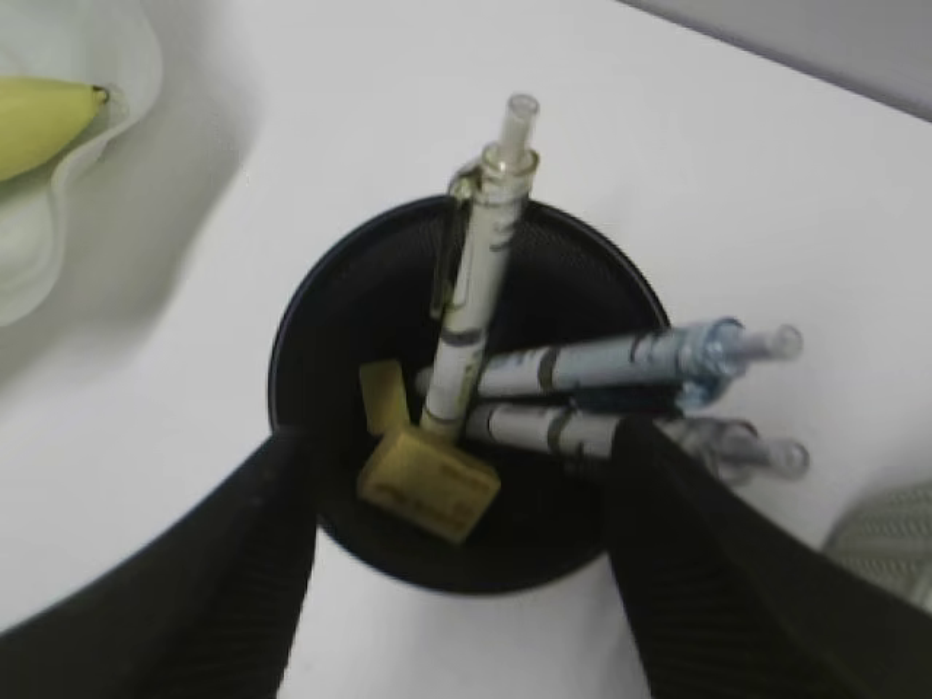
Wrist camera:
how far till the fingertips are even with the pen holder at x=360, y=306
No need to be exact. around 6 cm
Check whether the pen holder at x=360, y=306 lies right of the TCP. no
